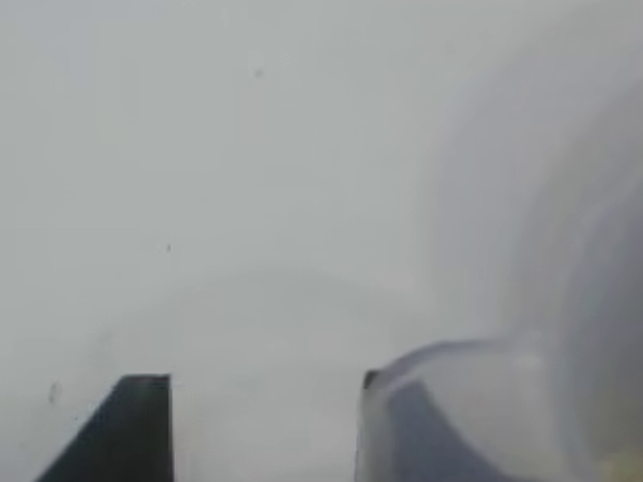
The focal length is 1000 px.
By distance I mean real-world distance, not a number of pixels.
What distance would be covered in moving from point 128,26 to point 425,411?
0.200 metres

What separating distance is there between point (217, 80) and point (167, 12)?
0.036m

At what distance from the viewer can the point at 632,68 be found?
0.834 feet

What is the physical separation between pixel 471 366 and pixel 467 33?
0.107m

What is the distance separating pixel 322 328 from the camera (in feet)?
0.677

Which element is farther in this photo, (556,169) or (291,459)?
(556,169)

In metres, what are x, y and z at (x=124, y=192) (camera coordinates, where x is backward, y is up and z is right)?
(-0.236, 0.012, -0.047)

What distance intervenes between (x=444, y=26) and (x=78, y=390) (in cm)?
14.0

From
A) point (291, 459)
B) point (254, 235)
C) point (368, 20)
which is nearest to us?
point (291, 459)

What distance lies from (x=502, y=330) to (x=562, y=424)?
23 millimetres

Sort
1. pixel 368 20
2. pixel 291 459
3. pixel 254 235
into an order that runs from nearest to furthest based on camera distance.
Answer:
pixel 291 459 → pixel 254 235 → pixel 368 20

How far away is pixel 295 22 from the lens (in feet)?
0.909

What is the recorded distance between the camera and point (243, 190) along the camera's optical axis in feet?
0.769

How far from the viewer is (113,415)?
10.5 cm

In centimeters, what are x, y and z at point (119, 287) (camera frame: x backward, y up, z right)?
(-21.7, -1.0, -4.4)

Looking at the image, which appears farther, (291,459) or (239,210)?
(239,210)

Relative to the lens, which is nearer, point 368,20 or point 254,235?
point 254,235

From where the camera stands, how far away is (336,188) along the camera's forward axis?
23.2cm

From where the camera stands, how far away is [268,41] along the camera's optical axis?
272mm

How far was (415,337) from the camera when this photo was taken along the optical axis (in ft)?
0.667

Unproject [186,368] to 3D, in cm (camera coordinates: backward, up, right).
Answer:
(-20.2, -2.6, -2.7)

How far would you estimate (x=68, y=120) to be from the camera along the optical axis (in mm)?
255

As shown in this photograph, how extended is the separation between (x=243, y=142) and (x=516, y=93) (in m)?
0.069
